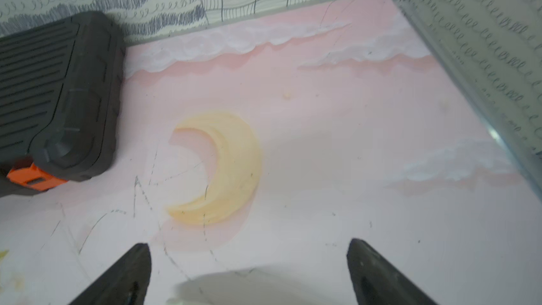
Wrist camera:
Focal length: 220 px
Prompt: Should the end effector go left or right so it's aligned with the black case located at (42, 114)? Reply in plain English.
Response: To line up with the black case, the gripper must shift left.

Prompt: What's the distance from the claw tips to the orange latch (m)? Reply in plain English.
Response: The orange latch sits 0.305 meters from the gripper's fingertips.

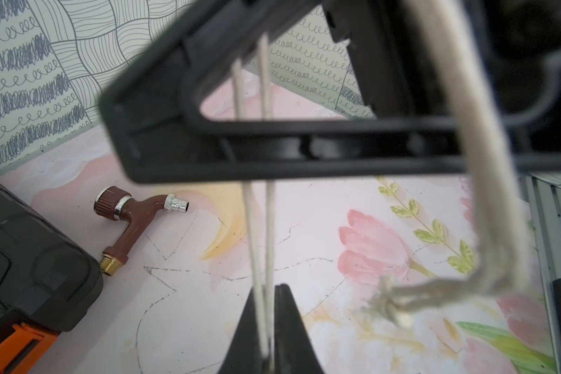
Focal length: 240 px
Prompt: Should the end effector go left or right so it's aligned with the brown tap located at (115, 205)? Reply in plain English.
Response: To line up with the brown tap, the gripper must shift left.

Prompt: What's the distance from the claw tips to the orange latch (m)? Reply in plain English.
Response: The orange latch sits 0.240 meters from the gripper's fingertips.

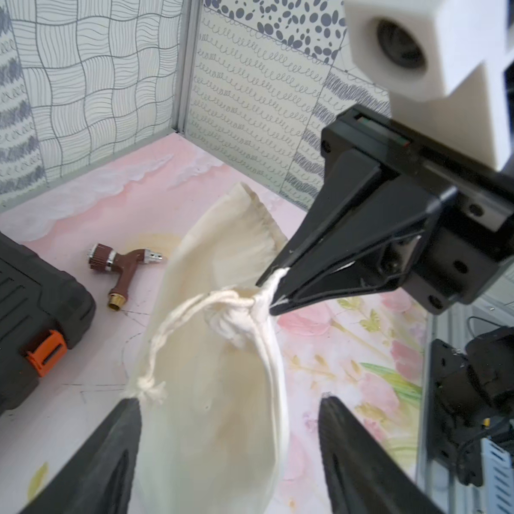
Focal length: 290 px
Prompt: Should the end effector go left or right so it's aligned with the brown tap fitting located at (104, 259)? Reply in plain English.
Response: To line up with the brown tap fitting, the gripper must shift left.

